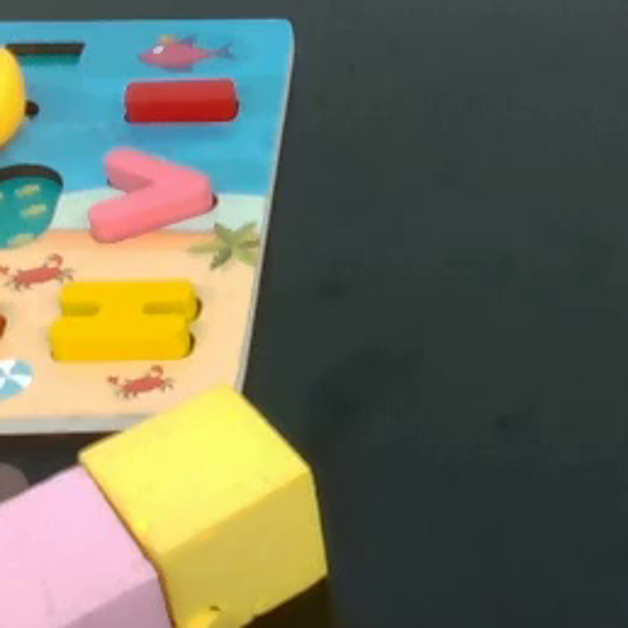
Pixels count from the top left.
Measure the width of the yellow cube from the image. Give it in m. 0.035m
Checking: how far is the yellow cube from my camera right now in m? 0.283m
